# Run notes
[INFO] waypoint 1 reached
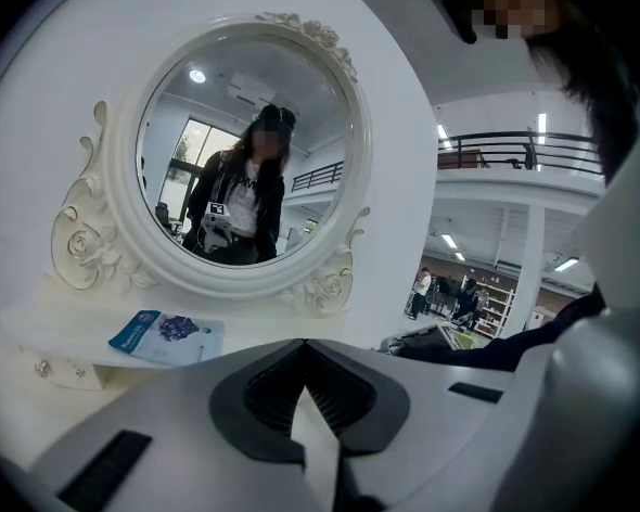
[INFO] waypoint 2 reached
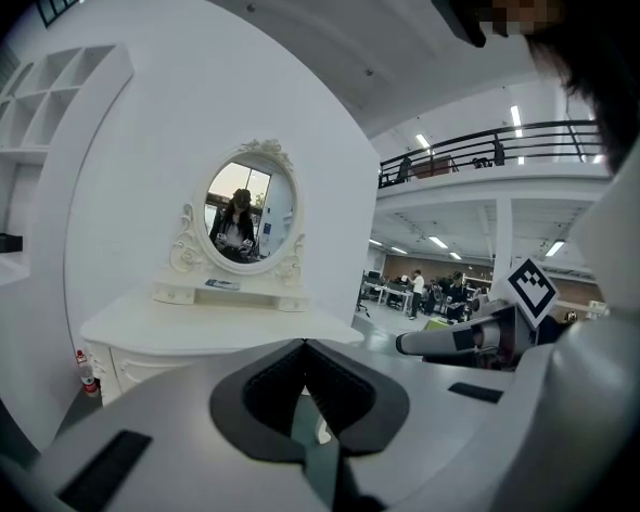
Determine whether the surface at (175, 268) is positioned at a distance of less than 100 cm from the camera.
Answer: Yes.
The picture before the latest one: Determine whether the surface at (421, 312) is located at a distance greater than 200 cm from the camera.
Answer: Yes.
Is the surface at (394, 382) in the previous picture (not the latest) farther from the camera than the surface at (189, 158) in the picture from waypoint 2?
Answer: No.
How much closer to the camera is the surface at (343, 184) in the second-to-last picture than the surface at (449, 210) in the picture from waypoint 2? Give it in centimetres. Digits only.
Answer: 225.5
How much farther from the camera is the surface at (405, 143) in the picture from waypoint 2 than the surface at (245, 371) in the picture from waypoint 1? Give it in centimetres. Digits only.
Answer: 433.3
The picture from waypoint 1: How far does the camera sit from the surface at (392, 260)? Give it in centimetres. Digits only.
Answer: 60.1
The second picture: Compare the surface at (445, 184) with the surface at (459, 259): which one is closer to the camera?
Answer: surface at (445, 184)
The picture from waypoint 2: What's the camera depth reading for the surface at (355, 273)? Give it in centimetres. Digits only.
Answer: 121.5
